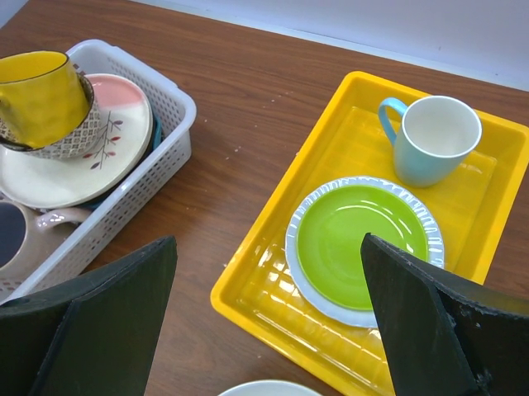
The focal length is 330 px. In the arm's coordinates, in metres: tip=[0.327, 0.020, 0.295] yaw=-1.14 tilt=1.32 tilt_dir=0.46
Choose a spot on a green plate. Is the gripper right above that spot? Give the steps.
Green plate: at (348, 212)
Going straight down, the gripper lands at: (299, 312)
Offset right in the image ≈ 0.067 m
Offset up in the image ≈ 0.118 m
Image right, in the arm's axes = (cos(yaw), sin(yaw)) = (cos(-1.14), sin(-1.14)) = (0.418, -0.909)
Image up, in the arm's axes = (-sin(yaw), cos(yaw)) = (0.909, 0.418)
Move = offset right × image right + offset up × image up = 0.067 × (0.418, -0.909) + 0.118 × (0.909, 0.418) = (0.135, -0.012) m
Target = tip + move = (0.327, 0.020) + (0.135, -0.012) = (0.462, 0.008) m
Length of the move = √(0.135² + (-0.012)²) = 0.136 m
Lined up (within 0.02 m)? 0.136 ≥ 0.02, so no
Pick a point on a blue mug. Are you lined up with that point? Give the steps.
Blue mug: at (440, 132)
Going straight down, the gripper lands at: (299, 312)
Offset right in the image ≈ 0.182 m
Offset up in the image ≈ 0.198 m
Image right, in the arm's axes = (cos(yaw), sin(yaw)) = (cos(-1.14), sin(-1.14)) = (0.418, -0.909)
Image up, in the arm's axes = (-sin(yaw), cos(yaw)) = (0.909, 0.418)
Move = offset right × image right + offset up × image up = 0.182 × (0.418, -0.909) + 0.198 × (0.909, 0.418) = (0.256, -0.083) m
Target = tip + move = (0.327, 0.020) + (0.256, -0.083) = (0.583, -0.063) m
Length of the move = √(0.256² + (-0.083)²) = 0.269 m
Lined up (within 0.02 m)? 0.269 ≥ 0.02, so no
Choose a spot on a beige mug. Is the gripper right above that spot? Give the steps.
Beige mug: at (31, 234)
Going straight down, the gripper lands at: (299, 312)
Offset right in the image ≈ -0.287 m
Offset up in the image ≈ 0.072 m
Image right, in the arm's axes = (cos(yaw), sin(yaw)) = (cos(-1.14), sin(-1.14)) = (0.418, -0.909)
Image up, in the arm's axes = (-sin(yaw), cos(yaw)) = (0.909, 0.418)
Move = offset right × image right + offset up × image up = -0.287 × (0.418, -0.909) + 0.072 × (0.909, 0.418) = (-0.055, 0.291) m
Target = tip + move = (0.327, 0.020) + (-0.055, 0.291) = (0.272, 0.311) m
Length of the move = √((-0.055)² + 0.291²) = 0.296 m
Lined up (within 0.02 m)? 0.296 ≥ 0.02, so no
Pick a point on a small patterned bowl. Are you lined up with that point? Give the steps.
Small patterned bowl: at (74, 144)
Going straight down, the gripper lands at: (299, 312)
Offset right in the image ≈ -0.239 m
Offset up in the image ≈ 0.167 m
Image right, in the arm's axes = (cos(yaw), sin(yaw)) = (cos(-1.14), sin(-1.14)) = (0.418, -0.909)
Image up, in the arm's axes = (-sin(yaw), cos(yaw)) = (0.909, 0.418)
Move = offset right × image right + offset up × image up = -0.239 × (0.418, -0.909) + 0.167 × (0.909, 0.418) = (0.052, 0.287) m
Target = tip + move = (0.327, 0.020) + (0.052, 0.287) = (0.379, 0.307) m
Length of the move = √(0.052² + 0.287²) = 0.292 m
Lined up (within 0.02 m)? 0.292 ≥ 0.02, so no
